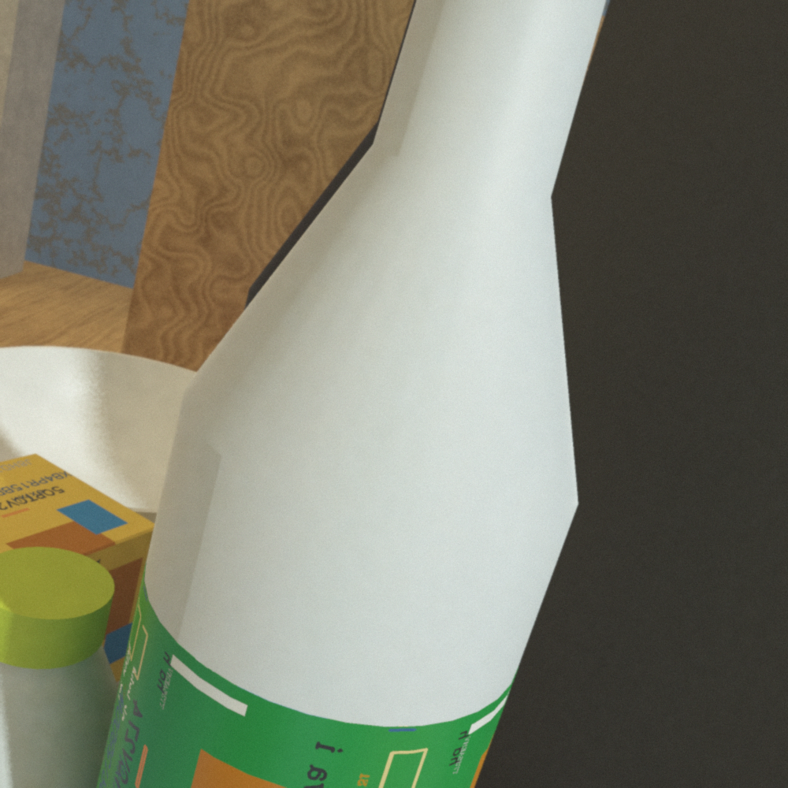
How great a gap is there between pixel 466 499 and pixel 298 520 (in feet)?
0.086

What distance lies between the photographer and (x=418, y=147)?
6.01 inches

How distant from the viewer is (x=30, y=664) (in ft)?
0.691

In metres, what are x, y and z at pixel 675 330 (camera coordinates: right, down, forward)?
(0.092, -0.021, 0.316)

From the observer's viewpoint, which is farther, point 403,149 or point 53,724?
point 53,724

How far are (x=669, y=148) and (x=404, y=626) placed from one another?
229mm

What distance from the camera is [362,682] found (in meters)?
0.155

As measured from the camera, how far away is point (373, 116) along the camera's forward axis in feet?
2.531

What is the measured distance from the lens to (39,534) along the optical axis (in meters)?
0.328

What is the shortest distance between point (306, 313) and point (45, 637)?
10.5cm

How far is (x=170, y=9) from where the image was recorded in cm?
345.7

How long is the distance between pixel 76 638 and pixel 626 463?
192 mm

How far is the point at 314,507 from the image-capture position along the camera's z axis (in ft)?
0.482

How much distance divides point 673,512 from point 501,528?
0.570ft

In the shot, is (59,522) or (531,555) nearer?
(531,555)

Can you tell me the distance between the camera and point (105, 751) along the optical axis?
194 millimetres

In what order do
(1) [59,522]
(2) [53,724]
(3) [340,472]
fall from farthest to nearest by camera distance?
(1) [59,522] → (2) [53,724] → (3) [340,472]

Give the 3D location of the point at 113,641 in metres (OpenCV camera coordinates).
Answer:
(-0.105, 0.092, 0.358)

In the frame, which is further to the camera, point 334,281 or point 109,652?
point 109,652

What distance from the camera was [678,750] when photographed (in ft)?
0.984

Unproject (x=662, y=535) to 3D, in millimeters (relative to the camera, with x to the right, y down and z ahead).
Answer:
(87, 46, 313)

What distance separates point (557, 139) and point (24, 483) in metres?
0.270

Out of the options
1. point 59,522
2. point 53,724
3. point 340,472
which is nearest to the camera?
point 340,472
